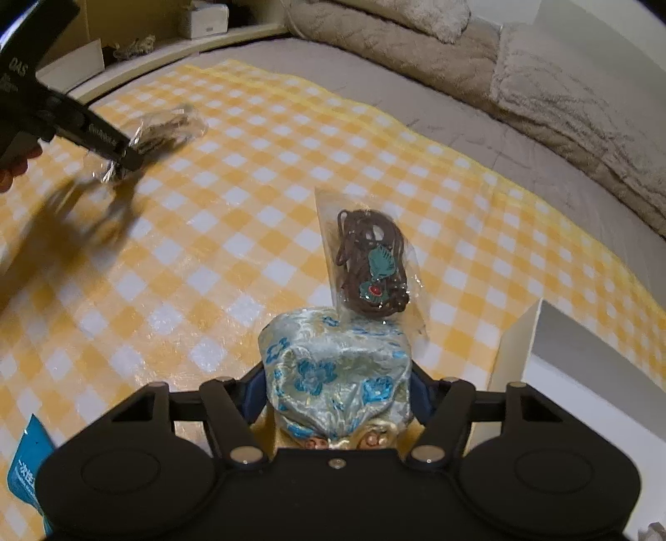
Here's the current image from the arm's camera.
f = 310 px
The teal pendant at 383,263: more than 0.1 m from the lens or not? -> yes
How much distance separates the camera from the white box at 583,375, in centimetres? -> around 18.7 cm
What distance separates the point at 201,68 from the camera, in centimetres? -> around 38.8 cm
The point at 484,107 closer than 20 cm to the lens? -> no
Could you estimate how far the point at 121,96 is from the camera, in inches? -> around 12.4 in
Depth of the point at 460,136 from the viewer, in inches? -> around 16.0 in
